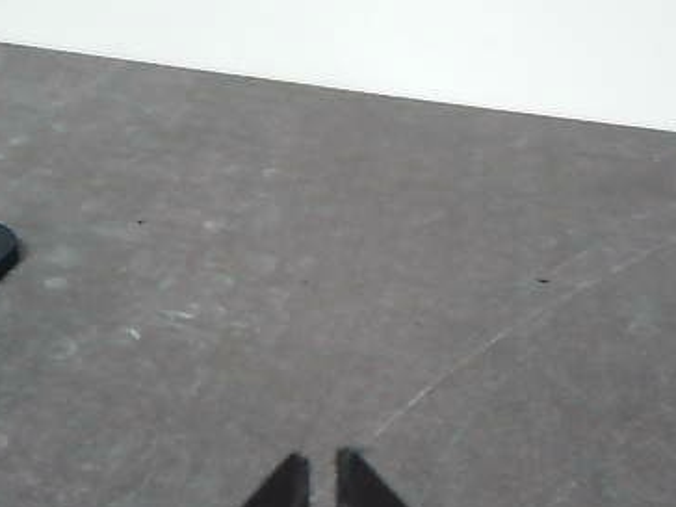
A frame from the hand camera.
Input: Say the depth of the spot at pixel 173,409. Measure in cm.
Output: About 34 cm.
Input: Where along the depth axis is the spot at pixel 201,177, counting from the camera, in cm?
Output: It's 54 cm away.
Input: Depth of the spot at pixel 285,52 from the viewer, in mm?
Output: The depth is 721 mm.
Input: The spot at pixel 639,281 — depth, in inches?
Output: About 19 in from the camera.
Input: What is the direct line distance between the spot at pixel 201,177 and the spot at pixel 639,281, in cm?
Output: The distance is about 27 cm.
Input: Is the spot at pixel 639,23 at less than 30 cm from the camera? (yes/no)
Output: no
